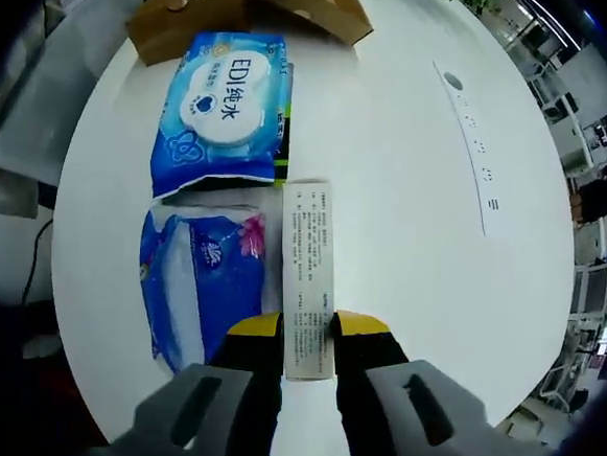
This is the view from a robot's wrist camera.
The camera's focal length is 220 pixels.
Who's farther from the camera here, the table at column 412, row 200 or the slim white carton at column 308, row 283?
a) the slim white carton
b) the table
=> b)
